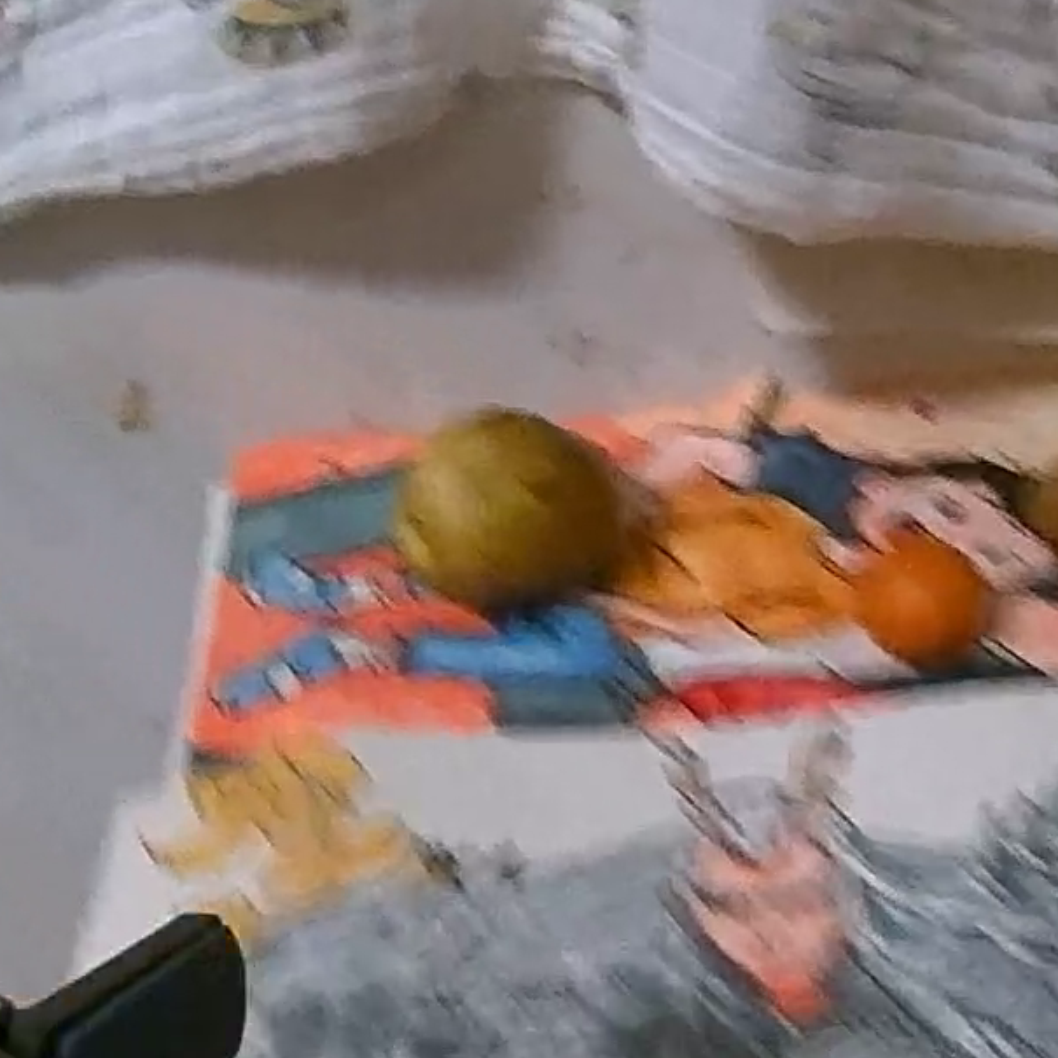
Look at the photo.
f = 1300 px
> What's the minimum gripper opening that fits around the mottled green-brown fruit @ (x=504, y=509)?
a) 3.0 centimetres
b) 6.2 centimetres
b
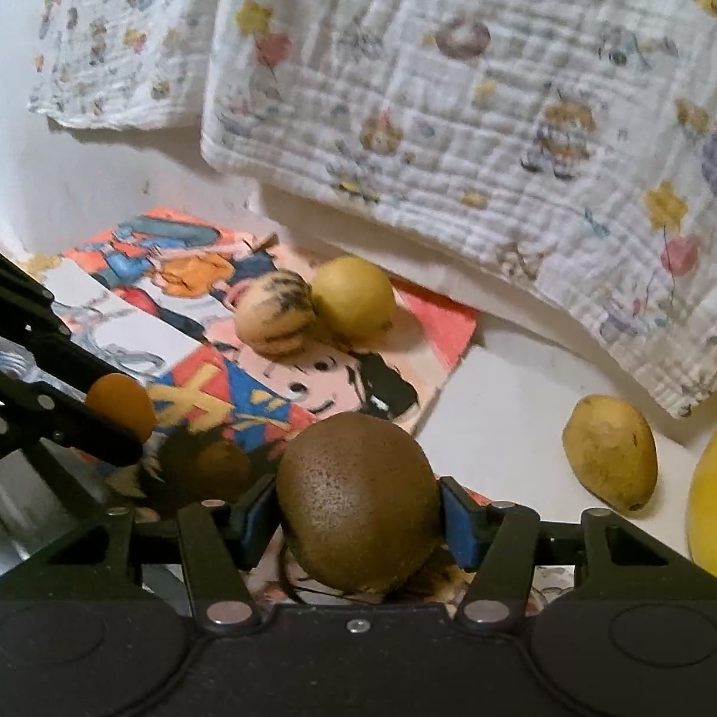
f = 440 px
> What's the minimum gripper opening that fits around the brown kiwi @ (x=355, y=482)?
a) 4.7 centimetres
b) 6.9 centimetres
a
